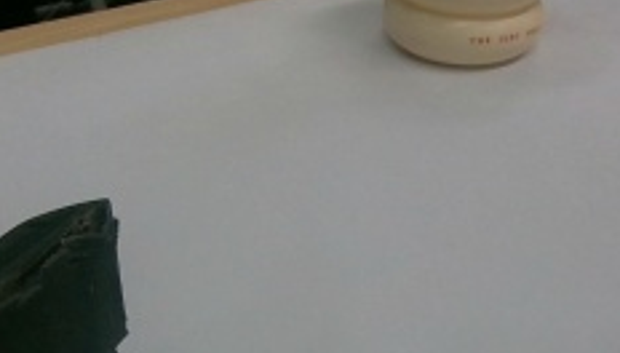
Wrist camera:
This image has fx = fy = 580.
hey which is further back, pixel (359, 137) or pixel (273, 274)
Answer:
pixel (359, 137)
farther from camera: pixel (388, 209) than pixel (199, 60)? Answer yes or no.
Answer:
no
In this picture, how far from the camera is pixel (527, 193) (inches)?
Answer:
10.2 inches
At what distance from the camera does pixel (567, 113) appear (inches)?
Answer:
12.2 inches
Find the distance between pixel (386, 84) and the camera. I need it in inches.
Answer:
13.5 inches
